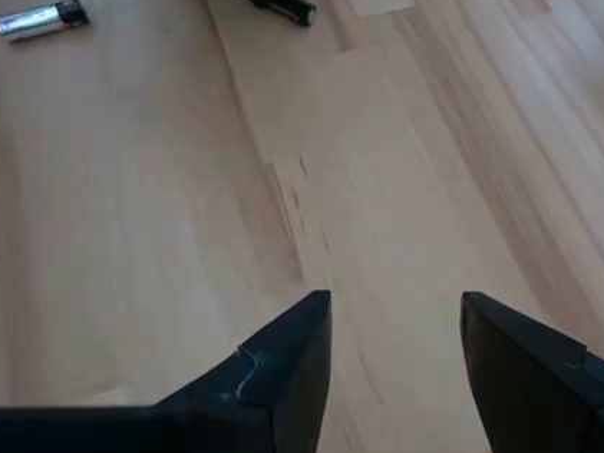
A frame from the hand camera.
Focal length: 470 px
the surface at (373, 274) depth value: 23.9 centimeters
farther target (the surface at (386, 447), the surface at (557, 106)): The surface at (557, 106)
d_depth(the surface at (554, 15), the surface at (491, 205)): 6.1 centimeters
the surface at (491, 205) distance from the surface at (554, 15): 16.9 centimeters
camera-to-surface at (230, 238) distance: 24.8 centimeters
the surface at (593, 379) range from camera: 6.0 centimeters
